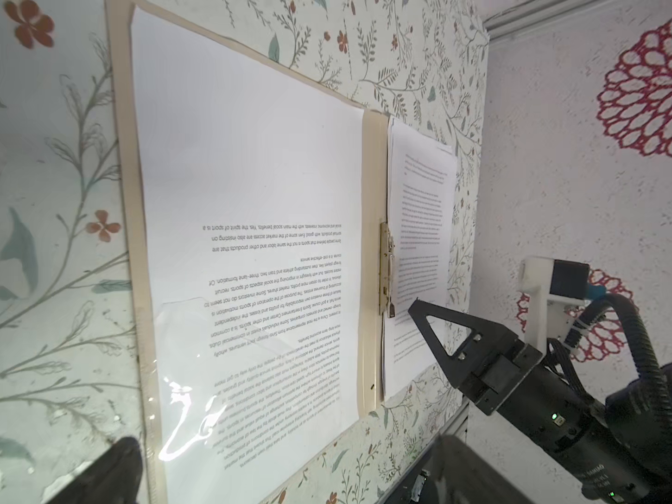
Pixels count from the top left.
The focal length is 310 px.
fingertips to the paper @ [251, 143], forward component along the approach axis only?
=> roughly 166 millimetres
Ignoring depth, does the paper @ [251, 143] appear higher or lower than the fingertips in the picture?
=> higher
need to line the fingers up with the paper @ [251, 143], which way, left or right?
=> left
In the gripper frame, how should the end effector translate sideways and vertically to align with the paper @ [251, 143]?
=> 25 millimetres left, 68 millimetres up
